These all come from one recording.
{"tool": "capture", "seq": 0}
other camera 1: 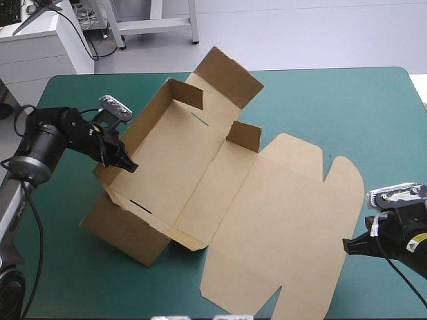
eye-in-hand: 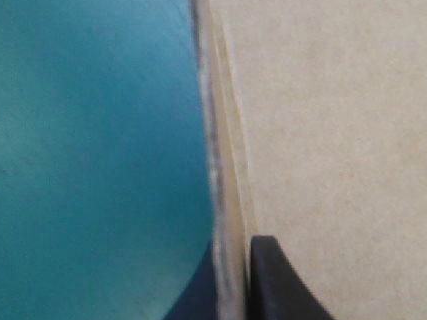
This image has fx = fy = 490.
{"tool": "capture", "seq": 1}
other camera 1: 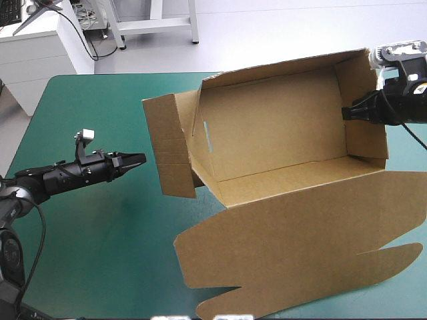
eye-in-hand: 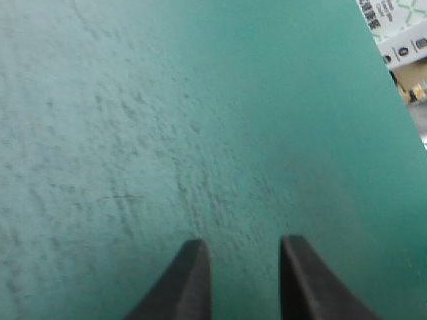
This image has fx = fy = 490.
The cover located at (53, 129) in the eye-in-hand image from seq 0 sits 28.3 cm from the camera.
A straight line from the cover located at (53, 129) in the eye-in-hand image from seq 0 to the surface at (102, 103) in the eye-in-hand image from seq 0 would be 3.2 cm long.
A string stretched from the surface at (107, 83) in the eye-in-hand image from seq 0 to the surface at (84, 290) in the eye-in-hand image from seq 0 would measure 11.6 cm.
